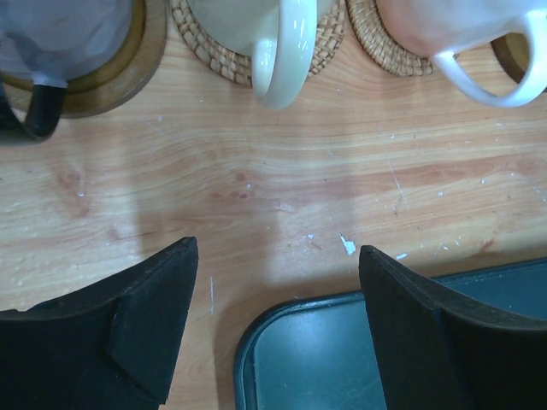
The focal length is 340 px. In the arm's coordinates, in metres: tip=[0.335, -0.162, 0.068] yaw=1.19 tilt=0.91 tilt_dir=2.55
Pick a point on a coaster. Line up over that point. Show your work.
Coaster: at (226, 63)
Going straight down, the gripper lands at: (253, 238)
Gap right in the picture ≈ -0.020 m
Gap up in the picture ≈ 0.101 m
Picture right, in the arm's axes = (cos(yaw), sin(yaw)) = (cos(1.19), sin(1.19)) = (0.372, 0.928)
Picture up, in the arm's axes = (-sin(yaw), cos(yaw)) = (-0.928, 0.372)
Move = gap right × picture right + gap up × picture up = -0.020 × (0.372, 0.928) + 0.101 × (-0.928, 0.372) = (-0.101, 0.019) m
New position = tip + move = (0.335, -0.162) + (-0.101, 0.019) = (0.234, -0.143) m
Length of the move = √((-0.101)² + 0.019²) = 0.103 m
Lined up already (within 0.02 m)? 0.103 ≥ 0.02, so no
